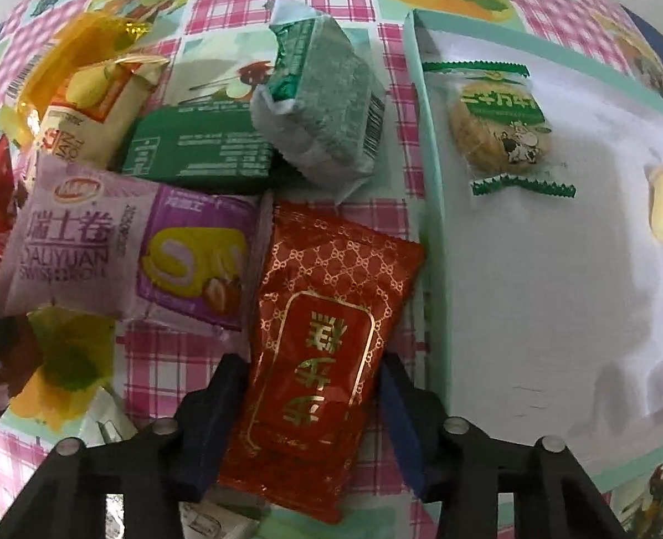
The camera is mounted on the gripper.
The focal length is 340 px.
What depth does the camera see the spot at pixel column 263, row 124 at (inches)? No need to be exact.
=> 4
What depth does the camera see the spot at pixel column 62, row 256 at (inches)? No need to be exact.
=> 3
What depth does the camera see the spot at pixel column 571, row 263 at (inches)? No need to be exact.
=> 5
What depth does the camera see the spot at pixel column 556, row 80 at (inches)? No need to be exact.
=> 6
